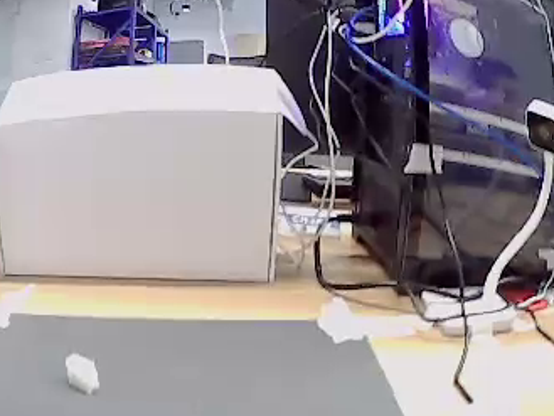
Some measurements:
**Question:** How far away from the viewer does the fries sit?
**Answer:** Not found.

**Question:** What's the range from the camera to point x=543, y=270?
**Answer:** 55.5 cm.

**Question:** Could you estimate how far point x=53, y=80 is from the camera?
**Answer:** 50.3 cm.

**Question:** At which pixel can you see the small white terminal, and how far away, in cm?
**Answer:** x=79, y=376, 31.5 cm

